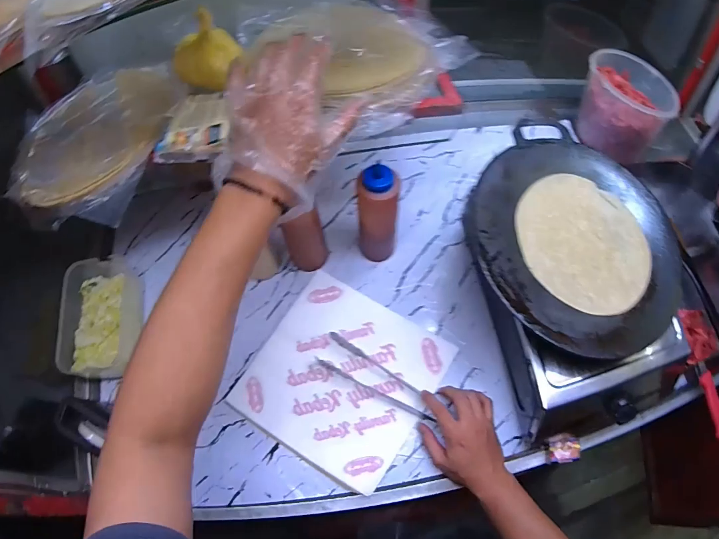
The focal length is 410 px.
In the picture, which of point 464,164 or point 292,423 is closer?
point 292,423

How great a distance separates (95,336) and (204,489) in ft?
1.01

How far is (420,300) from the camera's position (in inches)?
24.95

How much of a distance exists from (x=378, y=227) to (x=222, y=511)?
1.555 feet

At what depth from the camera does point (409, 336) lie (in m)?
0.60

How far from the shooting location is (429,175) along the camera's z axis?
0.74 meters

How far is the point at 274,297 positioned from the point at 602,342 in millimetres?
481

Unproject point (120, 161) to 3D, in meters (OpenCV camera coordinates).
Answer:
(-0.286, -0.132, 0.423)

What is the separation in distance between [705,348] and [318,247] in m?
0.68

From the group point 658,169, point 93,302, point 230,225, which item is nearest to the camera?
point 230,225

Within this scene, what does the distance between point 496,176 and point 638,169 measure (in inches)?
17.30

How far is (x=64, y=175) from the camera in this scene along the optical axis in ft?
1.33

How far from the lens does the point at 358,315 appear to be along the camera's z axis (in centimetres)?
62.5

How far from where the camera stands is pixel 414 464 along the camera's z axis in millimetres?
523

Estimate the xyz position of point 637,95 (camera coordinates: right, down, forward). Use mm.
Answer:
(579, -363, 654)

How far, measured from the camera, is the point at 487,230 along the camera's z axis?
50.3cm

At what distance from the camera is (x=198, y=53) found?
457mm

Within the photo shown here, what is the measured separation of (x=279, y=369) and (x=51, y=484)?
404 millimetres

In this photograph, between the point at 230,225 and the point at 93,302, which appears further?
the point at 93,302

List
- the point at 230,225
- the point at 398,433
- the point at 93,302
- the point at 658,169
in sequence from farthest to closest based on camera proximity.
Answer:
the point at 658,169
the point at 93,302
the point at 398,433
the point at 230,225

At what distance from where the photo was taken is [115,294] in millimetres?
614

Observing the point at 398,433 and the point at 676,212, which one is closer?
the point at 398,433

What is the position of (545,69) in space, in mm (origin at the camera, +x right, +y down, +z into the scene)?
(469, -499, 865)
